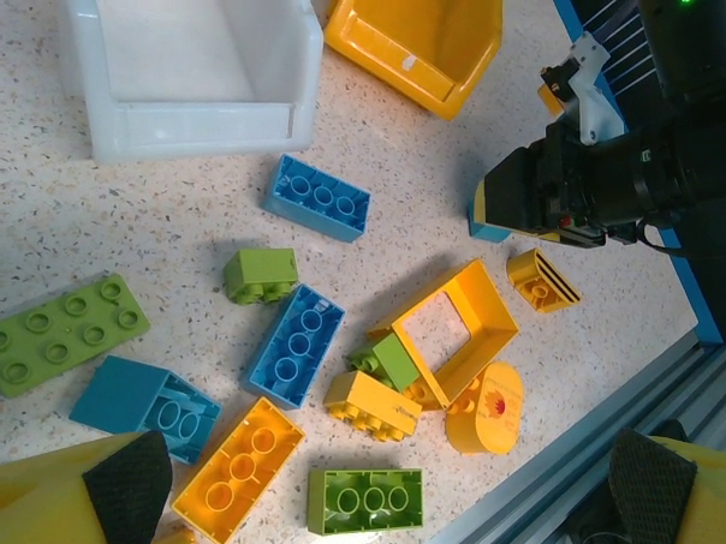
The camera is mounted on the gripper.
Operator: Is it true or false that the green brick at column 364, row 500 lies on the side of the orange brick at column 238, row 471 opposite the left? Answer in JSON.
Robot: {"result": "true"}
Operator: Suppose you stand behind the camera facing the same way. Which shoulder, right or left, is the flat green plate at column 66, row 330 closer to? Answer in JSON.
Robot: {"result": "left"}
Operator: Which side of the orange brick at column 238, row 471, left or right as the camera sees it, would you poke so that it slides farther from the green brick at column 364, row 500? Answer in JSON.
Robot: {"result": "right"}
Operator: Drag the flat green plate at column 66, row 330 horizontally toward the nearest side edge of the frame. Which of its sides is at the front, left or right? Answer in JSON.
Robot: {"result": "left"}
